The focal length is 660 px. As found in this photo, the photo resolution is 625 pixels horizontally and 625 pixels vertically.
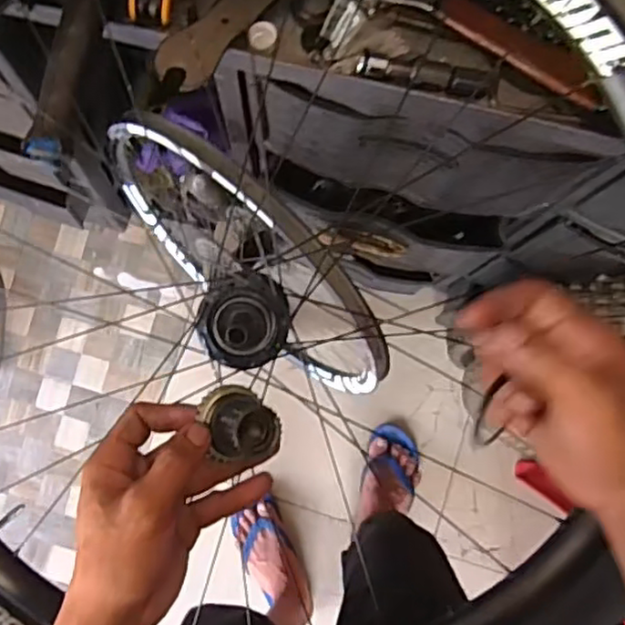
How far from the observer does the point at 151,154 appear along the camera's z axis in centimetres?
110.5

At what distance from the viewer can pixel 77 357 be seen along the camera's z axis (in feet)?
4.382

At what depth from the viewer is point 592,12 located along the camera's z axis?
0.460 metres

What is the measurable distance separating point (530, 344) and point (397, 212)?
0.683 metres

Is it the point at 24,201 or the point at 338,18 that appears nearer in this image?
the point at 338,18

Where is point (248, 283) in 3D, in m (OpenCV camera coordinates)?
(-0.049, -0.021, 0.475)

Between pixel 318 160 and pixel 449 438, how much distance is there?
29.51 inches

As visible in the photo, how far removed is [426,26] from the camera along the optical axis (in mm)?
551

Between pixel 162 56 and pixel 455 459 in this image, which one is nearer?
pixel 162 56

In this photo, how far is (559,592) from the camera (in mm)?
526

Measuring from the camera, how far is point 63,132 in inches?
19.19

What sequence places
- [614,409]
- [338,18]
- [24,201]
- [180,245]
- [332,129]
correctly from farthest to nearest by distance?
1. [180,245]
2. [24,201]
3. [332,129]
4. [338,18]
5. [614,409]

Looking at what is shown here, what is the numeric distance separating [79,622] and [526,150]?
51.0cm

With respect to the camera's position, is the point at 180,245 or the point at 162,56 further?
the point at 180,245

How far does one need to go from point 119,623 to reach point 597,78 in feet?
1.520

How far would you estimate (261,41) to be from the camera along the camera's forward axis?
1.748 ft

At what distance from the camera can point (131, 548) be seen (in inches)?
13.71

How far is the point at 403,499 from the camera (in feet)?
4.248

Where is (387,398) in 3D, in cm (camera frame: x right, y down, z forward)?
(14.1, 17.2, 133.9)

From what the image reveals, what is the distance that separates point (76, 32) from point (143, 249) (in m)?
0.910

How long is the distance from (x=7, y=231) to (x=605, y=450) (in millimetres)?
1297

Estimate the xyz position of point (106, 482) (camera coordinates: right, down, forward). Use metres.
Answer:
(-0.123, 0.101, 0.373)

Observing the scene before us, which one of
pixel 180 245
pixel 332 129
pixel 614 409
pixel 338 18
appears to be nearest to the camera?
pixel 614 409
